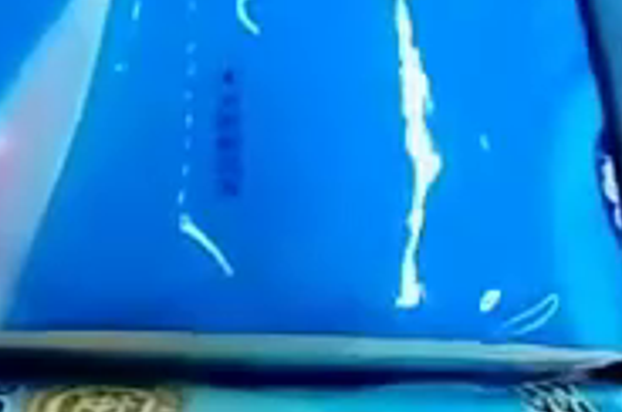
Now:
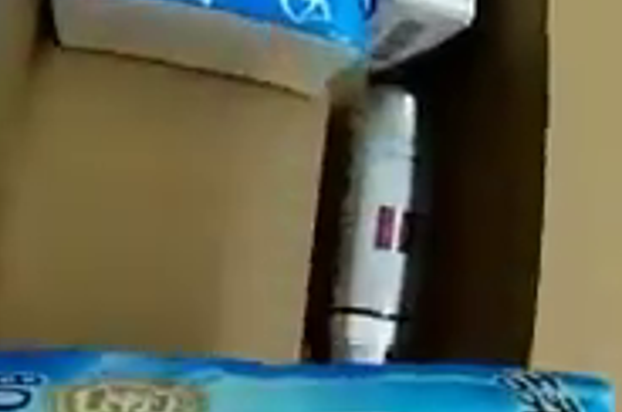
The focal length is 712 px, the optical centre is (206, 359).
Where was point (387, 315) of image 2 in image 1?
out of view
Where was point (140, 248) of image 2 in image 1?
out of view
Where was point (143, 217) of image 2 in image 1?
out of view
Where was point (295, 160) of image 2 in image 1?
out of view
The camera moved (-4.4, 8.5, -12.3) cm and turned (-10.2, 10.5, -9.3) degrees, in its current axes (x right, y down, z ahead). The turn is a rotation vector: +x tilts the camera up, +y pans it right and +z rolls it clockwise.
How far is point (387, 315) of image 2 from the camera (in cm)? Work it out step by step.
In image 1: out of view, so can't triangulate
Estimated depth ≈ 22.9 cm
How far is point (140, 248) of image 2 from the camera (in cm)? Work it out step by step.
In image 1: out of view, so can't triangulate
Estimated depth ≈ 24.8 cm
